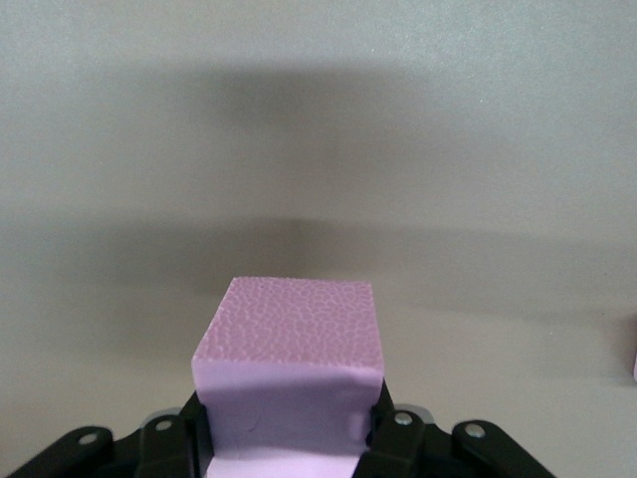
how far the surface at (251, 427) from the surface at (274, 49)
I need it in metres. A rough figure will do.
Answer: about 0.20 m
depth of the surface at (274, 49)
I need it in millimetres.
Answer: about 229 mm
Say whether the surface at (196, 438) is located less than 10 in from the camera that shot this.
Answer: yes
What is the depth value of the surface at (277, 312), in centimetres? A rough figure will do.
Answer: about 14 cm
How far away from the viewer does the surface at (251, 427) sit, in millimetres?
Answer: about 126 mm
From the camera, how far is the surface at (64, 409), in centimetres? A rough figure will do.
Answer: about 39 cm
